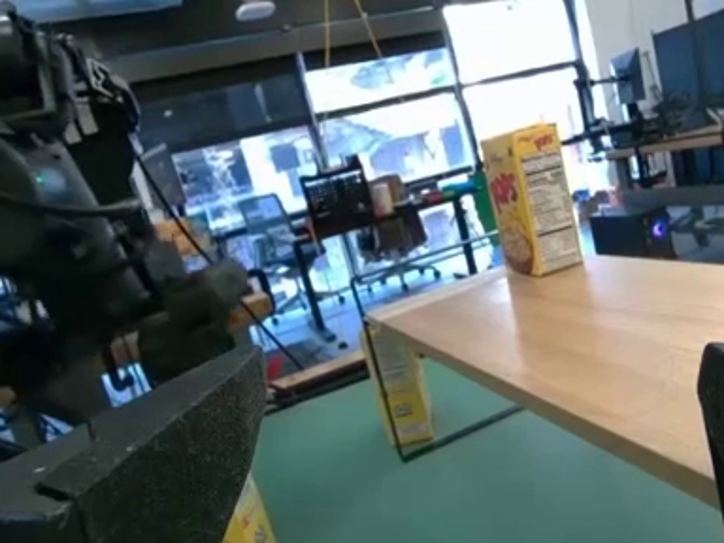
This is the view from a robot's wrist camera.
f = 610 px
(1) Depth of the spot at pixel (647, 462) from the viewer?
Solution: Estimated at 22cm.
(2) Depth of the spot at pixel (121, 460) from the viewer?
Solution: Estimated at 7cm.
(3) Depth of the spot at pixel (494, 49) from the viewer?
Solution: Estimated at 495cm.
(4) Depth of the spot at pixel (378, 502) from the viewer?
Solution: Estimated at 53cm.
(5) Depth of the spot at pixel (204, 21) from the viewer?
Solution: Estimated at 491cm.
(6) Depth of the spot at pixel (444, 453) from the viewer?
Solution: Estimated at 57cm.
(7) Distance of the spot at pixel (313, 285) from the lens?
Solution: I'd say 498cm.
